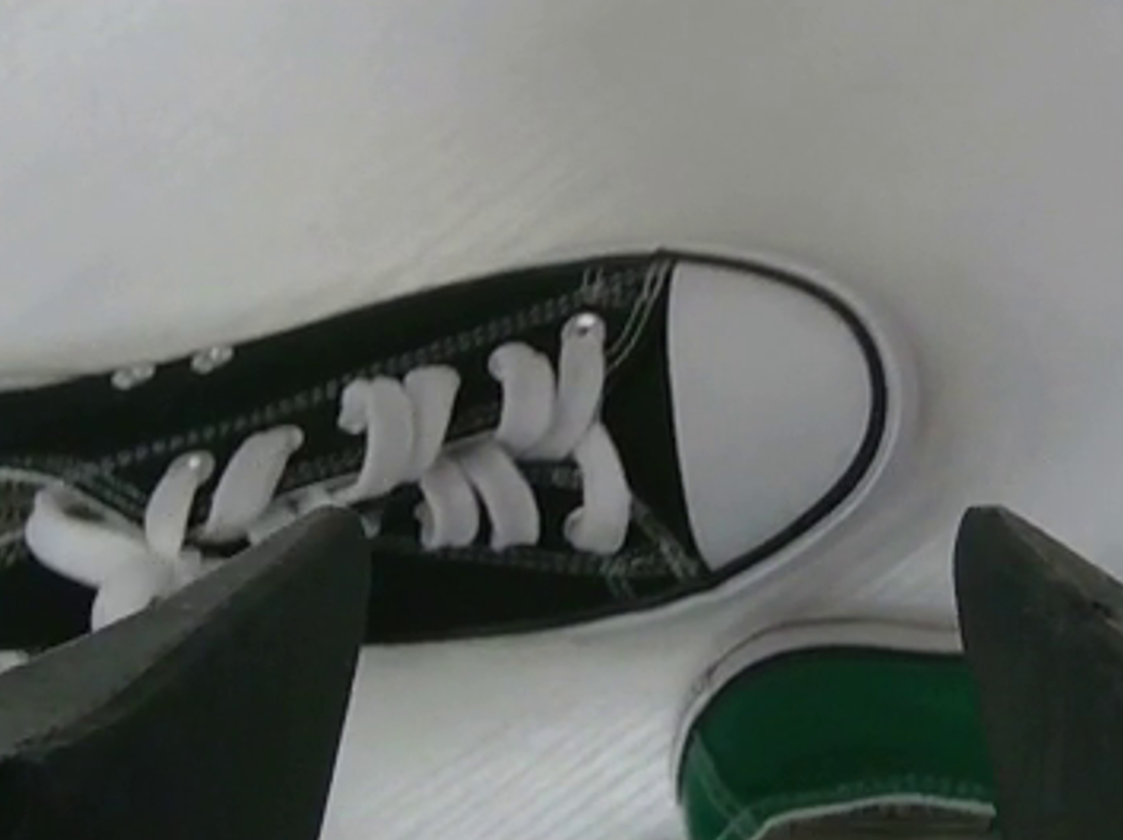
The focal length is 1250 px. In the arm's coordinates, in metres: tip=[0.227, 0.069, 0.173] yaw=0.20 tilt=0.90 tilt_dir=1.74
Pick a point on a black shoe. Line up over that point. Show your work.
Black shoe: at (572, 442)
Spot straight below the gripper: (640, 481)
Offset right in the picture ≈ -0.014 m
Offset up in the picture ≈ 0.009 m
Picture right, in the arm's axes = (cos(yaw), sin(yaw)) = (cos(0.20), sin(0.20)) = (0.980, 0.199)
Picture up, in the arm's axes = (-sin(yaw), cos(yaw)) = (-0.199, 0.980)
Move = offset right × picture right + offset up × picture up = -0.014 × (0.980, 0.199) + 0.009 × (-0.199, 0.980) = (-0.016, 0.006) m
Target = tip + move = (0.227, 0.069) + (-0.016, 0.006) = (0.211, 0.075) m
Length of the move = √((-0.016)² + 0.006²) = 0.017 m
Already lined up (within 0.02 m)? 0.017 < 0.02, so yes
